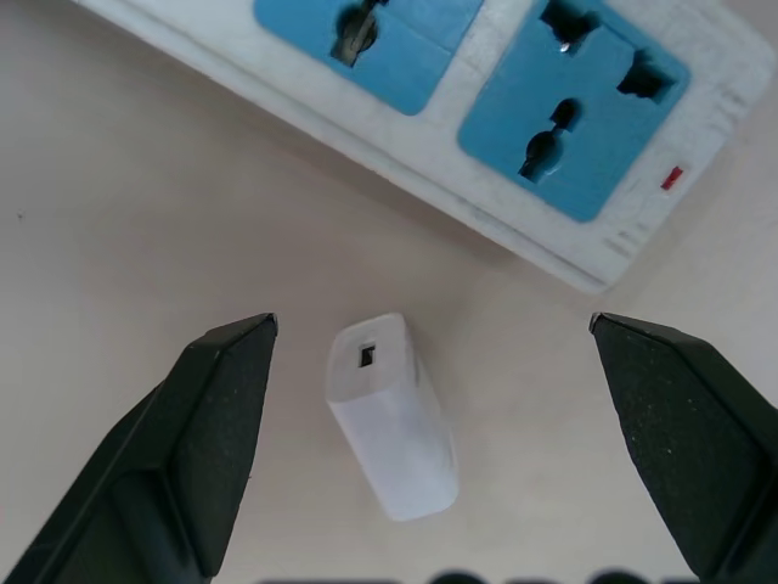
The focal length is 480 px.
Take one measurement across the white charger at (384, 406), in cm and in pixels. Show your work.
Real size ≈ 5.6 cm
Endpoints: (351, 326), (429, 514)
Size in the image = √((429 - 351)² + (514 - 326)²) = 204 px
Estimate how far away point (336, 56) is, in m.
0.089
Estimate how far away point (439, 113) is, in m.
0.094
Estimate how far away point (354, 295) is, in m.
0.137
